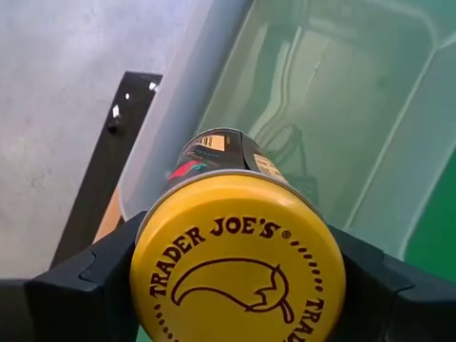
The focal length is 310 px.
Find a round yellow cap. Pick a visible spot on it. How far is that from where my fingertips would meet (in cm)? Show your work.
Where the fingertips would meet: pixel (214, 227), depth ≈ 11.0 cm
Round yellow cap: pixel (237, 269), depth ≈ 6.5 cm
Ahead = object depth - fingertip depth = 6.5 - 11.0 = -4.5 cm
Right of the fingertips ≈ 0.1 cm
Down from the fingertips ≈ 0.1 cm
Total distance = √(ahead² + right² + down²) = √((-4.5)² + 0.1² + 0.1²) = 4.5 cm
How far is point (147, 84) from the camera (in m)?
0.593
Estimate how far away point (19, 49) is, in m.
1.200
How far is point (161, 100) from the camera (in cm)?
20.6
